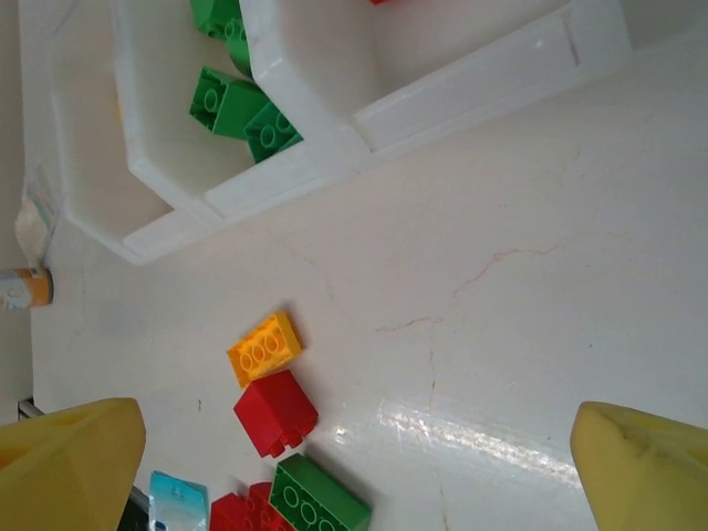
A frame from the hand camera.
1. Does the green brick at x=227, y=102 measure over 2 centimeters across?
Yes.
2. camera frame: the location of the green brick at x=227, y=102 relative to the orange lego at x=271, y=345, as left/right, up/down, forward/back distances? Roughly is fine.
2 centimeters left, 15 centimeters up, 4 centimeters back.
